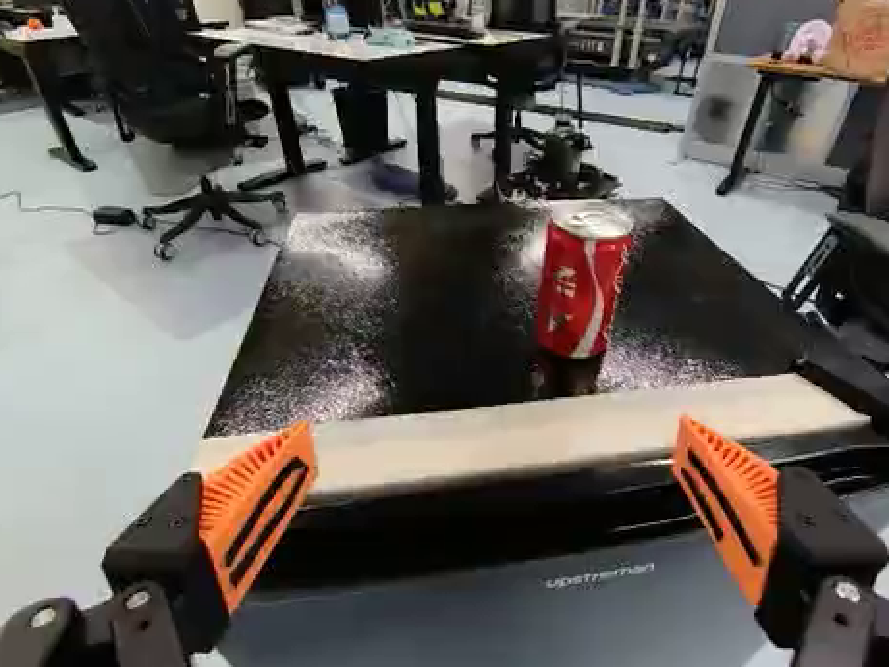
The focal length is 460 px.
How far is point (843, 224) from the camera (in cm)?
102.5
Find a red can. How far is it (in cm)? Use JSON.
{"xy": [585, 240], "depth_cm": 28.5}
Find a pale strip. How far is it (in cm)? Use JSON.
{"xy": [396, 452], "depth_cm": 27.4}
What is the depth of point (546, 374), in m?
0.333
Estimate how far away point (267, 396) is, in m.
0.304
